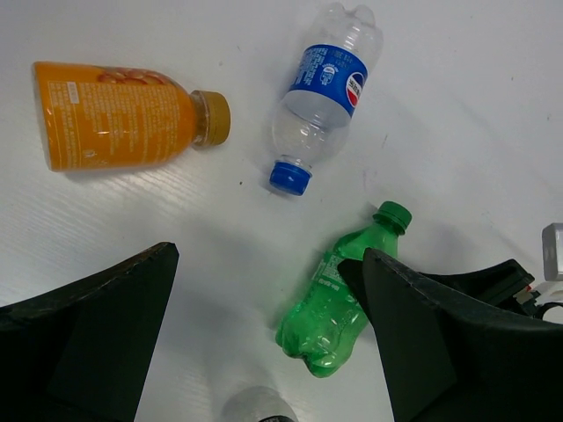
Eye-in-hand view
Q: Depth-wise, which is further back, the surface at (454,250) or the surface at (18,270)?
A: surface at (454,250)
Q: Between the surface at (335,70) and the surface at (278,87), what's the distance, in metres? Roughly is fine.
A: 0.06
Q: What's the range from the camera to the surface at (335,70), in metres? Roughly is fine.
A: 0.26
